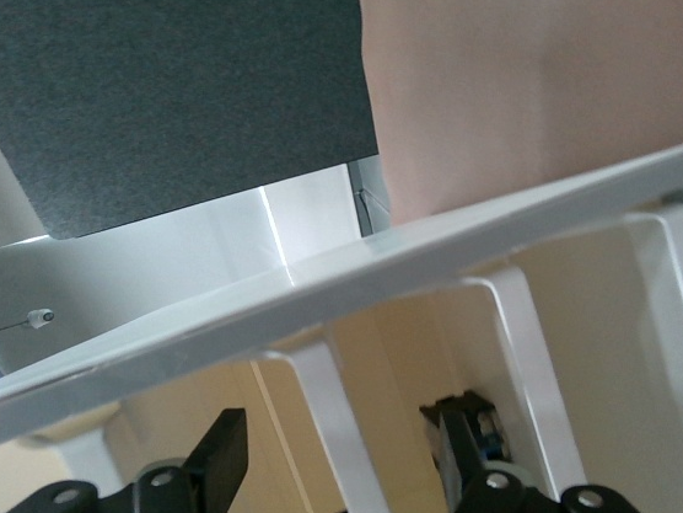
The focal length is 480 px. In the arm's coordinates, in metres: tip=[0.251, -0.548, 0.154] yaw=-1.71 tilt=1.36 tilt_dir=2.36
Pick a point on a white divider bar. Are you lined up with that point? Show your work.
White divider bar: pixel (343, 459)
Going straight down, the gripper lands at: (509, 381)
Offset right in the picture ≈ 0.007 m (measured parallel to the ground, though from here the point appears left of the landing spot)
Offset up in the picture ≈ 0.020 m (measured parallel to the ground, though from here the point appears below the landing spot)
Picture right, in the arm's axes = (cos(yaw), sin(yaw)) = (cos(-1.71), sin(-1.71)) = (-0.139, -0.990)
Picture up, in the arm's axes = (-sin(yaw), cos(yaw)) = (0.990, -0.139)
Move = offset right * picture right + offset up * picture up = 0.007 * (-0.139, -0.990) + 0.020 * (0.990, -0.139) = (0.019, -0.010) m
Target = tip + move = (0.251, -0.548) + (0.019, -0.010) = (0.270, -0.558) m
Length of the move = sqrt(0.019^2 + (-0.010)^2) = 0.021 m
Lined up (within 0.02 m)? 0.021 >= 0.02, so no
